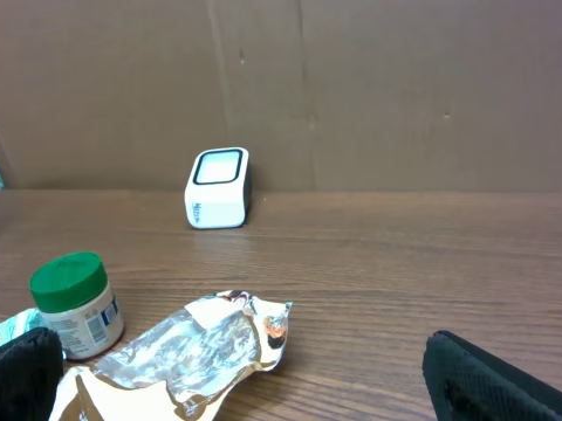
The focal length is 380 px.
<question>From end to end, how long is the jar @ (69, 285)?
Options: 100 mm | 152 mm | 66 mm</question>
<answer>100 mm</answer>
